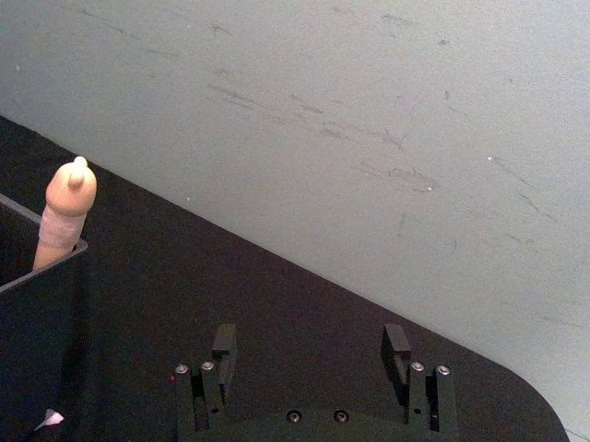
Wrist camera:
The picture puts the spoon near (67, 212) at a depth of 0.14m.
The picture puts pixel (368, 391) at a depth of 0.31m.
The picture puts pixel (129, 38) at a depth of 0.42m.
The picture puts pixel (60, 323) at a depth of 0.17m.
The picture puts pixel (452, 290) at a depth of 0.41m.
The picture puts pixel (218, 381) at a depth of 0.13m.
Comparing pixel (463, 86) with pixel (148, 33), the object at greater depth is pixel (148, 33).
